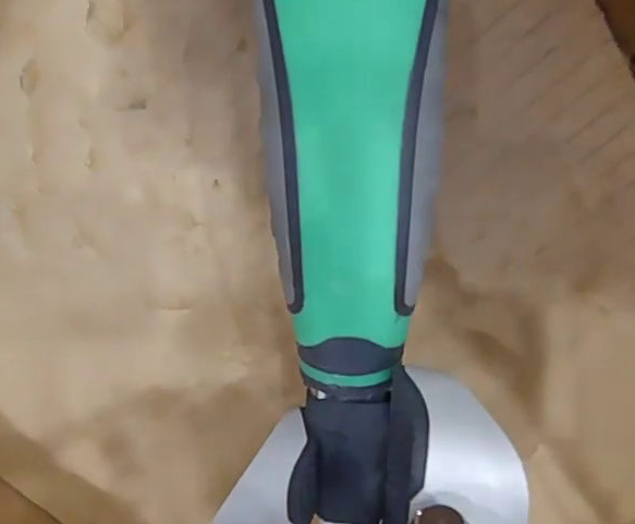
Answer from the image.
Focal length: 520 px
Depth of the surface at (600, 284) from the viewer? 14.8 centimeters
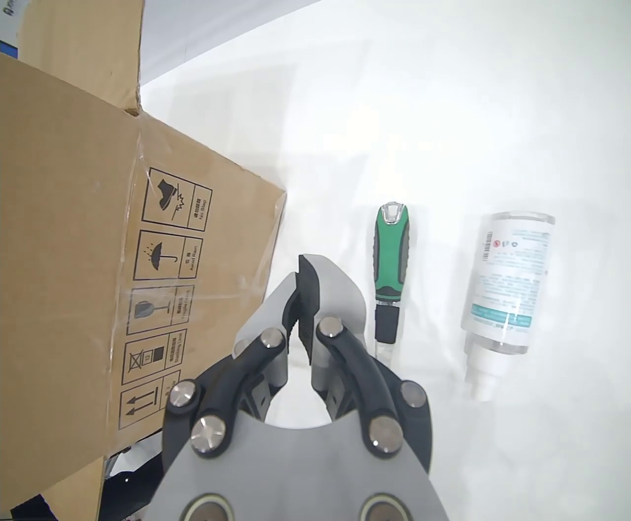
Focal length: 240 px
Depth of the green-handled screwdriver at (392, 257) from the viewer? 20.4 centimeters
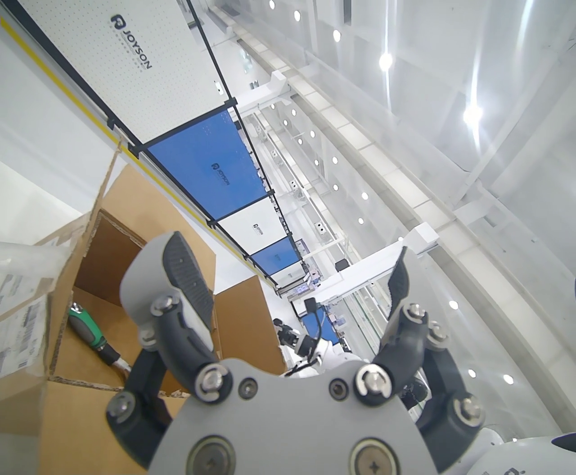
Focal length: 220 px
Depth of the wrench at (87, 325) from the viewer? 32.5 centimeters
